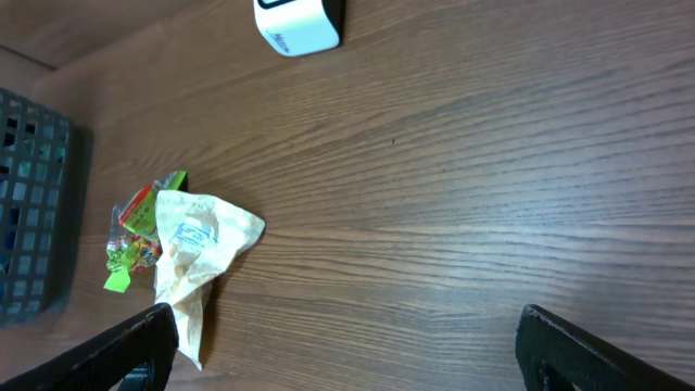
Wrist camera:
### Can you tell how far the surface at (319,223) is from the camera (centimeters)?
37.8 centimeters.

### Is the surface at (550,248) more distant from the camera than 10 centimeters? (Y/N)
Y.

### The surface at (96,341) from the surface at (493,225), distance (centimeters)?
28.5 centimeters.

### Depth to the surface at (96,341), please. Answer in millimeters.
71 millimeters.

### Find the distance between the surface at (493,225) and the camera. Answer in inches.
11.6 inches.

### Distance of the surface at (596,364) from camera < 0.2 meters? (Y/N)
Y.

